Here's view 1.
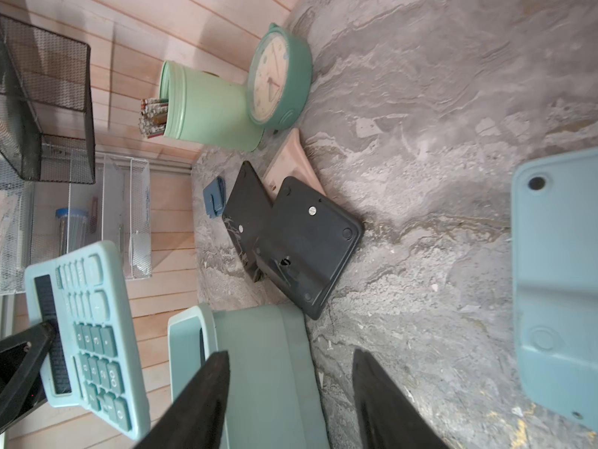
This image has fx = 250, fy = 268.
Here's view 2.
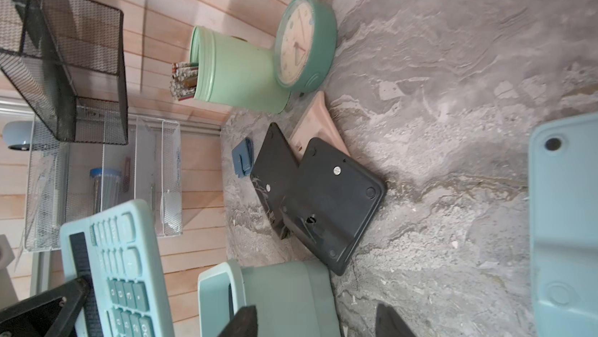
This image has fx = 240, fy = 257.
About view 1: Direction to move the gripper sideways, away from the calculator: right.
